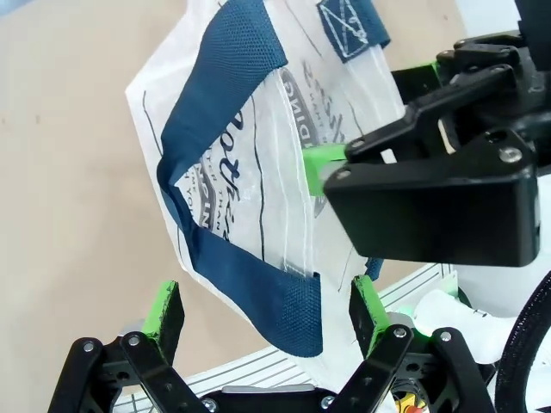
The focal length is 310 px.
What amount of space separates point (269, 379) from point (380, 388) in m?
0.633

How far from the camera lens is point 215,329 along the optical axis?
0.414 m

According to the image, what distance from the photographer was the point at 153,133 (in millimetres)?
342

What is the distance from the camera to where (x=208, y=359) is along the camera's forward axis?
1.363 feet

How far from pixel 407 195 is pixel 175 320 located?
10.6 cm

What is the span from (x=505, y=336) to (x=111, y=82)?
2.776 ft

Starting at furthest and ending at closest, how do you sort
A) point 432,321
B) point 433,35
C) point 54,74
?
point 432,321 → point 433,35 → point 54,74

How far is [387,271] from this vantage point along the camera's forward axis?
0.495m

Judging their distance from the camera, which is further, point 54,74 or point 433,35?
point 433,35

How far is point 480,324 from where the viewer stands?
0.554 meters

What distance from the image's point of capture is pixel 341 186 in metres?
0.093

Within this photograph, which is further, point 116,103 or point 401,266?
point 401,266

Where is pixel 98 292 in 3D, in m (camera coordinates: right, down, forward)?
(-0.233, 0.109, 0.356)

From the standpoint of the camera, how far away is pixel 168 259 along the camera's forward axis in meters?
0.383

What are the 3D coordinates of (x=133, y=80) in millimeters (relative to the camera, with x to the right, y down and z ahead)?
(-177, -163, 340)

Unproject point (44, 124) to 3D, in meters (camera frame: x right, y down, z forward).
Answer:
(-0.295, -0.110, 0.311)

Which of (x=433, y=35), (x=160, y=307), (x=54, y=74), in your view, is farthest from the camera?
(x=433, y=35)

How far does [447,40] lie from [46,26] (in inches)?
27.66

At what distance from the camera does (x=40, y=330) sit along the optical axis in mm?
329

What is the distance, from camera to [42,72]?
0.299 metres

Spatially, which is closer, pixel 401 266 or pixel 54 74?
pixel 54 74

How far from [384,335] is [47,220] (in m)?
0.402

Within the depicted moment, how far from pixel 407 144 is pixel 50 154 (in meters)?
0.401
